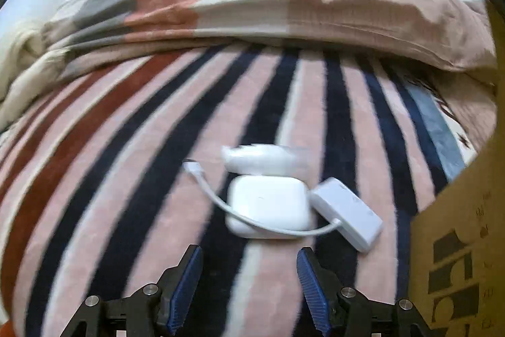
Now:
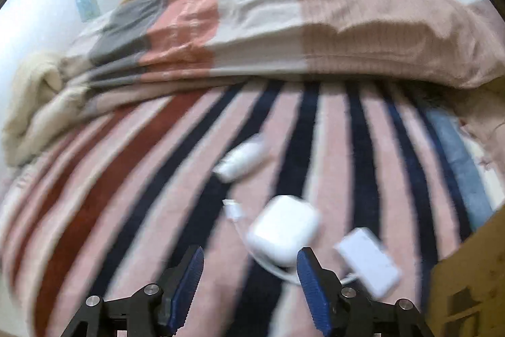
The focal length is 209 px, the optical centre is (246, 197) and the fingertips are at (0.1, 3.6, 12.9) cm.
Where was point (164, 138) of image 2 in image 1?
[140, 90]
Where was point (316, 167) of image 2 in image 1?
[291, 114]
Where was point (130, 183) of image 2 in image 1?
[102, 131]
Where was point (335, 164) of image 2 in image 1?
[310, 114]
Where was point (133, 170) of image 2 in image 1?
[106, 120]
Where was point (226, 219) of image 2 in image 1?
[196, 157]
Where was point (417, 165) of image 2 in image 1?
[395, 126]
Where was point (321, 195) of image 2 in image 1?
[294, 137]
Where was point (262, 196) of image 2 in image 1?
[233, 135]
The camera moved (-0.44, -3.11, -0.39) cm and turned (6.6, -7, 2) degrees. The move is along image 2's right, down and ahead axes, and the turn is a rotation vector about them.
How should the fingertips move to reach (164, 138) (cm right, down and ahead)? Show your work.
Same point in image 1: (140, 90)
Lens distortion: too large to triangulate
Depth by eye ≈ 26.7 cm
Right of the camera ≈ -11.5 cm
Down from the camera ≈ -8.3 cm
Offset = (right, down, depth) - fingertips = (-11.5, -8.3, 26.7) - (0.1, 3.6, 12.9) = (-11.6, -11.9, 13.8) cm
Is that point where the fingertips would close? no
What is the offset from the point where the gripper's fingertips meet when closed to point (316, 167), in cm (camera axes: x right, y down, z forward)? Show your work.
Same point in image 1: (291, 114)
Lens distortion: too large to triangulate
Depth by eye ≈ 19.5 cm
Right of the camera ≈ 6.9 cm
Down from the camera ≈ -3.0 cm
Offset = (right, down, depth) - fingertips = (6.9, -3.0, 19.5) - (0.1, 3.6, 12.9) = (6.8, -6.6, 6.6) cm
Is that point where the fingertips would close? no
